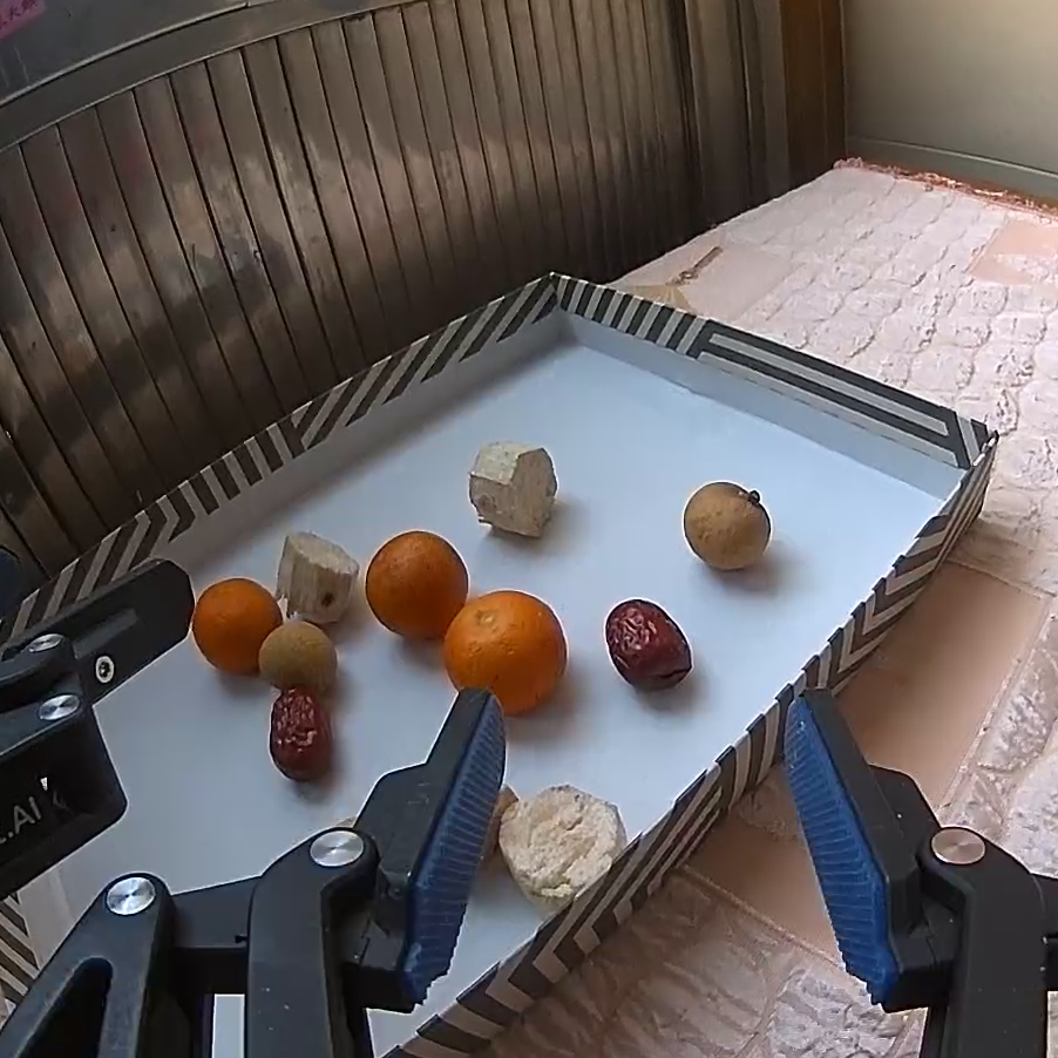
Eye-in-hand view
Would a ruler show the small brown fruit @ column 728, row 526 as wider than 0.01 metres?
Yes
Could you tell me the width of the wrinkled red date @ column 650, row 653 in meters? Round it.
0.02
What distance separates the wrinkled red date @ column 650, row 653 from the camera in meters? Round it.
0.19
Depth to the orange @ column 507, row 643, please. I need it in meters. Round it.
0.18
